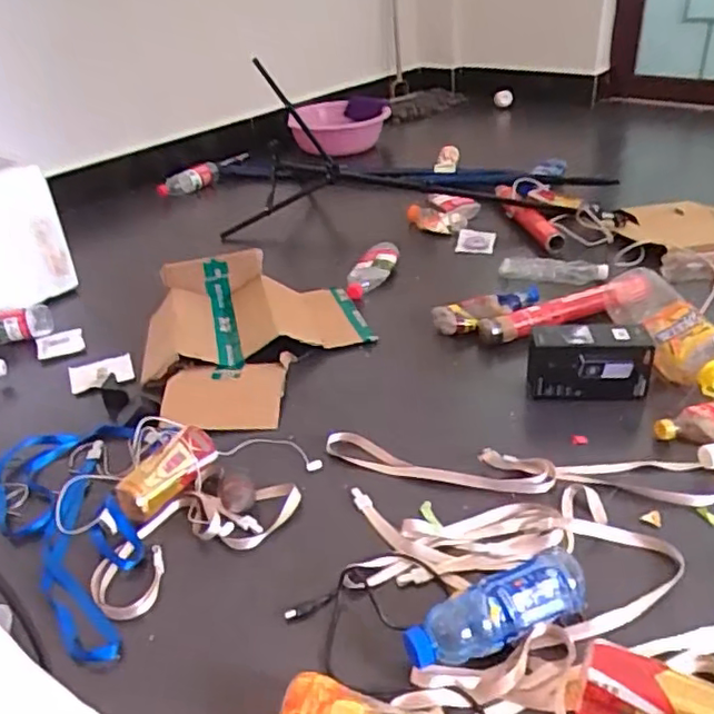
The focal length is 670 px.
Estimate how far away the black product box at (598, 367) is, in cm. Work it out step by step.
Endpoints: (527, 362), (653, 362)
True size ~ 20.4 cm
Size in pixels = 653 - 527 = 126 px
Distance from the camera = focal length * true size / size in pixels = 670 * 20.4 / 126 = 108.5 cm
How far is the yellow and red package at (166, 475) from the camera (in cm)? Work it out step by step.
Endpoints: (121, 509), (209, 436)
True size ~ 16.0 cm
Size in pixels = sqrt((209 - 121)**2 + (509 - 436)**2) = 114 px
Distance from the camera = focal length * true size / size in pixels = 670 * 16.0 / 114 = 94.0 cm
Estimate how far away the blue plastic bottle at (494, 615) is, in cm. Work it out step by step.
Endpoints: (406, 653), (582, 571)
True size ~ 20.8 cm
Size in pixels = sqrt((582 - 406)**2 + (653 - 571)**2) = 194 px
Distance from the camera = focal length * true size / size in pixels = 670 * 20.8 / 194 = 71.8 cm
